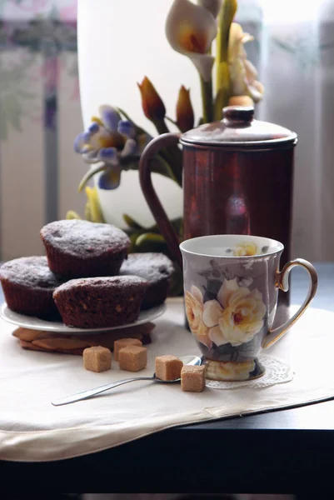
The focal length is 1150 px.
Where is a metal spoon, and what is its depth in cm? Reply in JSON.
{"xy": [121, 382], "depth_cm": 91.0}
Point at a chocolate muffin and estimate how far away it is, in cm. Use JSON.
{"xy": [100, 301], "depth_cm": 97.0}
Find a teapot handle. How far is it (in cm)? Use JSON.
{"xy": [152, 193], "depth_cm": 105.6}
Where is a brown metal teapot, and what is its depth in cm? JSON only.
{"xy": [231, 181], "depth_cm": 99.1}
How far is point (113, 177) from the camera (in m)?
1.150
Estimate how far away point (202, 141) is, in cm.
99.2
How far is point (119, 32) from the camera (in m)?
1.153
